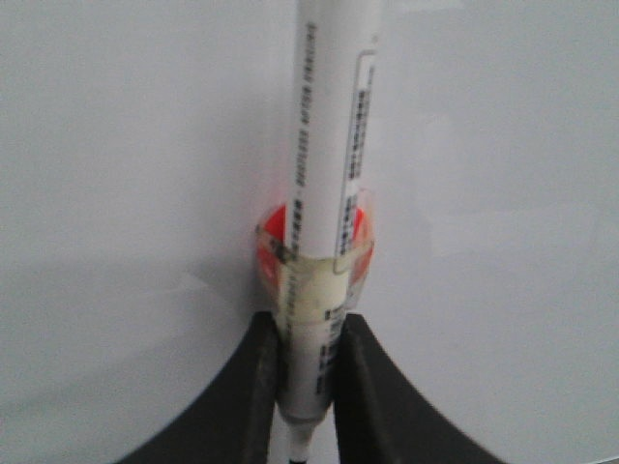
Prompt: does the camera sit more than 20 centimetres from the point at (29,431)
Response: no

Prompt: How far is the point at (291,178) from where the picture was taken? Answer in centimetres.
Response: Estimated at 9.6 centimetres.

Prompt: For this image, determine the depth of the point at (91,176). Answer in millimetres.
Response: Its depth is about 119 millimetres.

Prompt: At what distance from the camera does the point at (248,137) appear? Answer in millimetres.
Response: Depth: 122 millimetres.

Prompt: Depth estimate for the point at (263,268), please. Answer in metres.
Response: That's 0.118 metres.

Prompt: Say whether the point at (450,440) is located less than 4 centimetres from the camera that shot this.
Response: no

